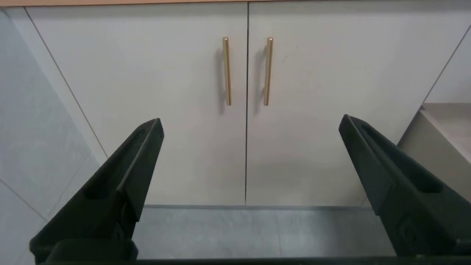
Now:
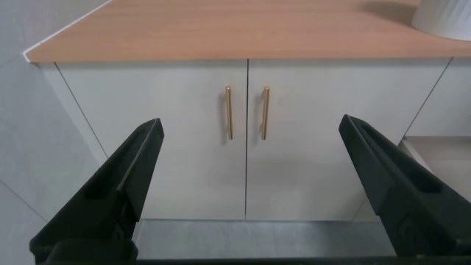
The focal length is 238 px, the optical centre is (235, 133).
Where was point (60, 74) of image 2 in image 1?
[33, 26]
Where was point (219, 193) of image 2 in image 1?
[217, 174]
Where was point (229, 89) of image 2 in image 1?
[226, 40]
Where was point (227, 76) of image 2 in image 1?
[225, 25]
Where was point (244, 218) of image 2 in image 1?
[244, 203]
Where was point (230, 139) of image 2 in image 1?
[229, 105]
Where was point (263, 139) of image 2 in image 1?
[266, 105]
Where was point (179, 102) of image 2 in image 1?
[170, 60]
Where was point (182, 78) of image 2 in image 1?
[174, 28]
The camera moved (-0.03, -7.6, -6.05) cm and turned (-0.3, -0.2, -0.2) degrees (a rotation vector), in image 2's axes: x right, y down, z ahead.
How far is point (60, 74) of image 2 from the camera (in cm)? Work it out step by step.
Match in image 1: (33, 26)
Lens distortion: too large to triangulate
Depth by eye ≈ 46.8 cm
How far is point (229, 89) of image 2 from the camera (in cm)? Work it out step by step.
Match in image 1: (226, 40)
Lens distortion: small
Without the rotation = (226, 40) rotated by (0.3, 0.2, 0.2) degrees = (227, 39)
Parallax in y = 39 − 89 = -50 px
Pixels from centre = 39 − 133 = -94 px
Depth = (focal length × move down − pixels from centre × move ahead) / parallax = (238 × (-7.6) − (-94) × (-6.05)) / (-50) = (-1808.8 − 568.7) / (-50) = -2377.5 / (-50) = 47.5 cm
